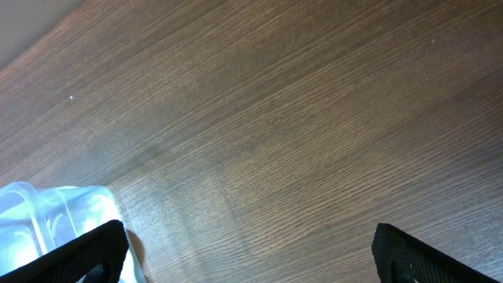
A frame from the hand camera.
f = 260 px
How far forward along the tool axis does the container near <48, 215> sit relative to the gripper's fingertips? About 17.9 cm
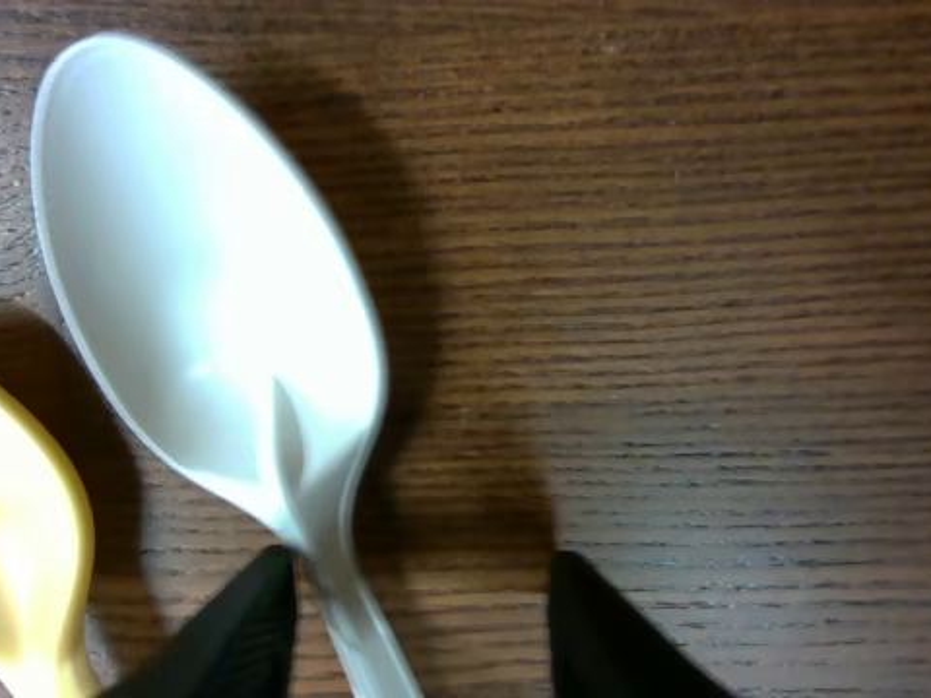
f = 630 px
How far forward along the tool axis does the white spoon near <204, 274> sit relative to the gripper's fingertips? About 0.9 cm
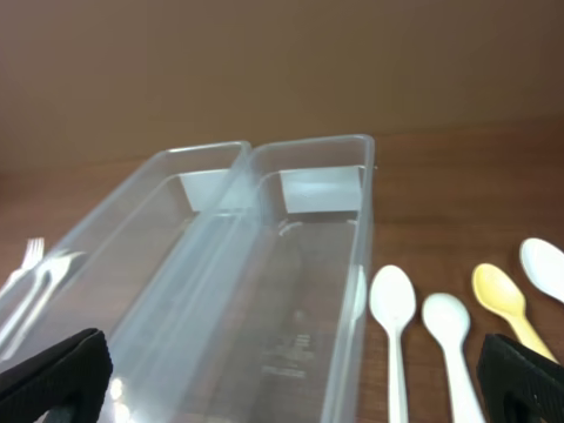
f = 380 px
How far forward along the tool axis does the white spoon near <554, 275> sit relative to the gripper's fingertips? About 18.2 cm
